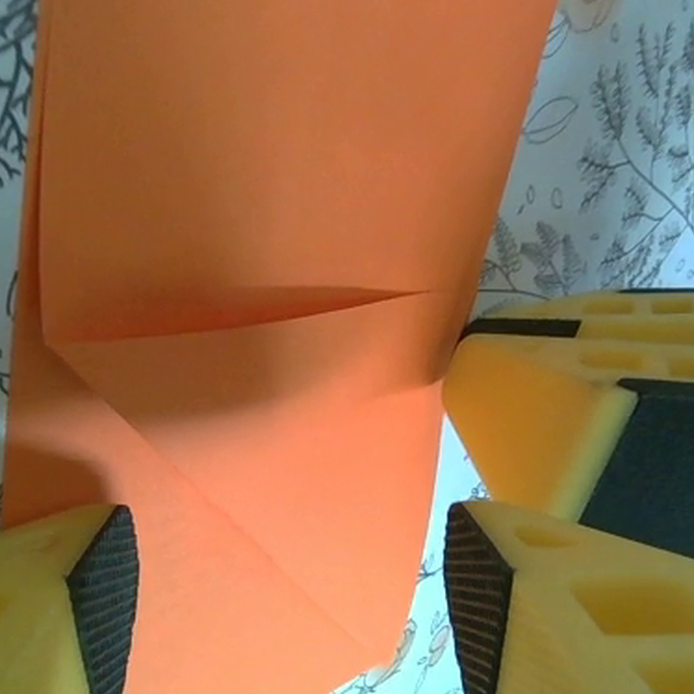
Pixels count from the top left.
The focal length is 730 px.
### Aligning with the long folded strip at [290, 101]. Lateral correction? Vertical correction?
Left: 0.0cm, then up: 5.0cm.

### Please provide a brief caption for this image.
Folded orange sheet beneath yellow gripper fingers

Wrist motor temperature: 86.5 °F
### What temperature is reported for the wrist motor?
86.5 °F

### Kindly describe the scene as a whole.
A smooth orange sheet, creased and folded over itself, occupies most of the view. It rests on a white surface patterned with line drawings of leaves and branches. Yellow gripper parts with black ridged pads extend in from the lower left and the right.

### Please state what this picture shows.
The picture shows a folded sheet of orange material lying on a white surface with dark botanical line drawings, with yellow and black gripper parts in view.

